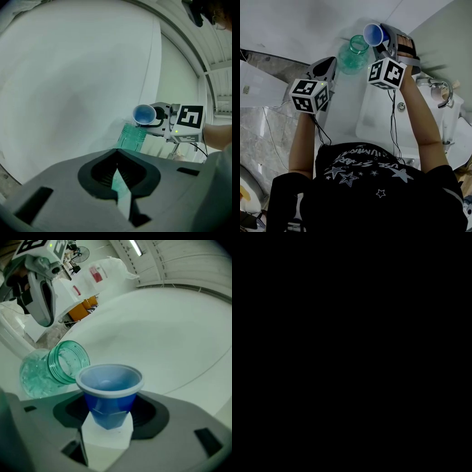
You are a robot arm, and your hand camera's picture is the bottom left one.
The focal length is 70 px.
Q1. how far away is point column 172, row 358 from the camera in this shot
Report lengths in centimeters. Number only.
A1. 15.1

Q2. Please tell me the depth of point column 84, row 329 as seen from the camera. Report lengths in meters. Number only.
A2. 0.624

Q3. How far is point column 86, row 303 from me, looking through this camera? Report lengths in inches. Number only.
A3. 50.5

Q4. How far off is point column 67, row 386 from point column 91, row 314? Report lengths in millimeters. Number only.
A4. 1396

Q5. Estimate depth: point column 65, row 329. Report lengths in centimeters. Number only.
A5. 124.7

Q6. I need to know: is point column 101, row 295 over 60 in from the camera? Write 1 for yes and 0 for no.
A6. 1

